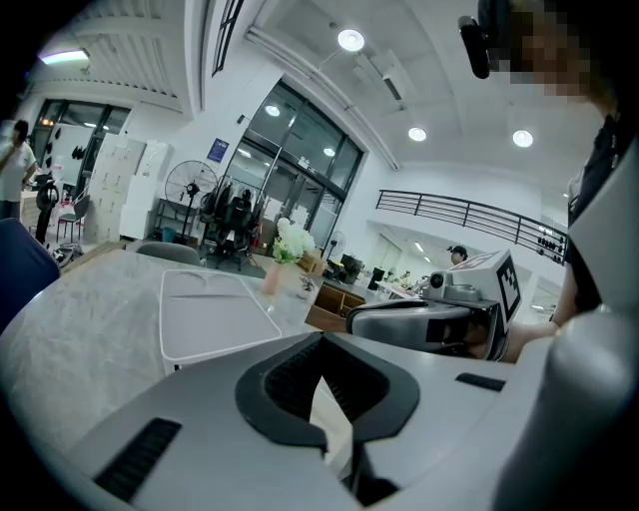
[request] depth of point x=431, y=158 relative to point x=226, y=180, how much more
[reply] 0.90 meters
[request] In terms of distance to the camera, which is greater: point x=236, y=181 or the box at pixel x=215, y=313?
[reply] Point x=236, y=181
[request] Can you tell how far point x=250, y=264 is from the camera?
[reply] 2.89 meters
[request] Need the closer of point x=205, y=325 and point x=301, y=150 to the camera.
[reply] Point x=205, y=325
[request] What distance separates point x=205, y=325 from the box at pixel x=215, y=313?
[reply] 0.04 meters
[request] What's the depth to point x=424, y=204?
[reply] 3.89 meters
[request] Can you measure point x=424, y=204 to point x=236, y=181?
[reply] 5.08 meters
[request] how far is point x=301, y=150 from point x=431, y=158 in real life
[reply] 3.95 meters
